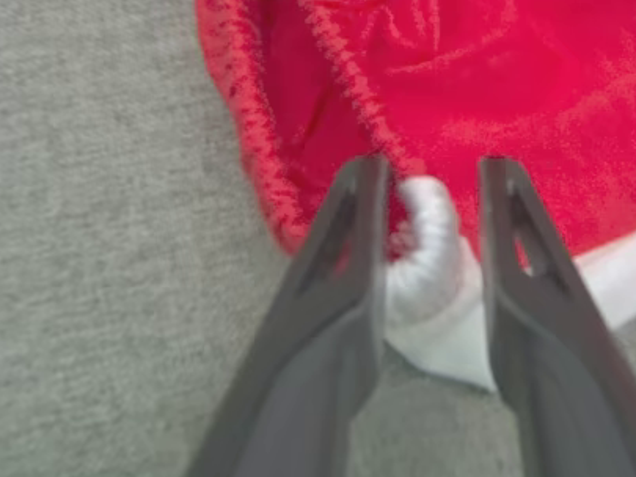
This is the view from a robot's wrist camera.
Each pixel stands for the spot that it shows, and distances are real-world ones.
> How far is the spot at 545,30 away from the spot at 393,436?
7 centimeters
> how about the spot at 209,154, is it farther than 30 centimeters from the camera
nope
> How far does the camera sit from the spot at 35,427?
12 centimeters
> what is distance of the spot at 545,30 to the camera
13 centimeters
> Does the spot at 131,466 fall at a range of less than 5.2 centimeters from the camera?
nope
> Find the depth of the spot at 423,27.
12 centimeters
